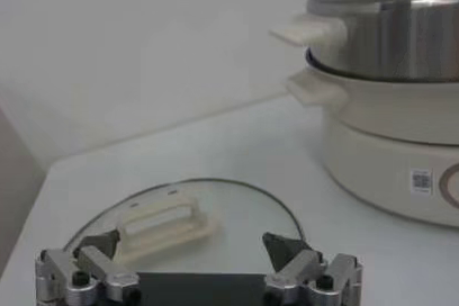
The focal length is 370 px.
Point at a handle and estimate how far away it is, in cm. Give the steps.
Position in the image: (315, 92)
Opposite edges: (307, 106), (324, 78)
Size in pixels = sqrt((324 - 307)^2 + (106 - 78)^2) = 33 px
True size ≈ 3.4 cm
Depth = focal length * true size / size in pixels = 370 * 3.4 / 33 = 38.1 cm
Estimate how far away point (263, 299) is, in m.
0.144
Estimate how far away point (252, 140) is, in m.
0.586
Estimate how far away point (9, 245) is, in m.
0.793
